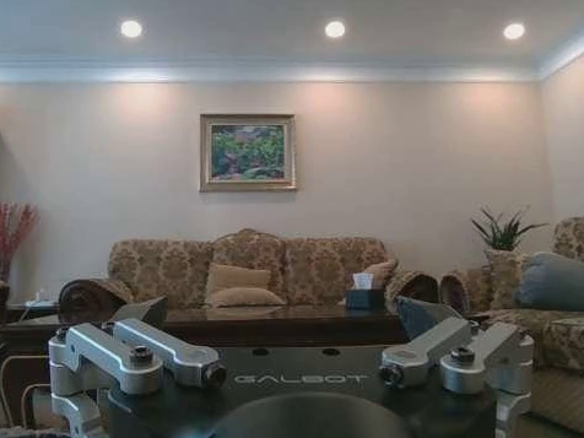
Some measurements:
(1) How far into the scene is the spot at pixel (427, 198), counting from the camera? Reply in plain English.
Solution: About 13.5ft from the camera.
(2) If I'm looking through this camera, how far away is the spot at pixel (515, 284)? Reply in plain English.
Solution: Estimated at 8.6ft.
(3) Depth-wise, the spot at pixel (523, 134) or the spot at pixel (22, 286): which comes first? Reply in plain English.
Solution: The spot at pixel (22, 286) is closer.
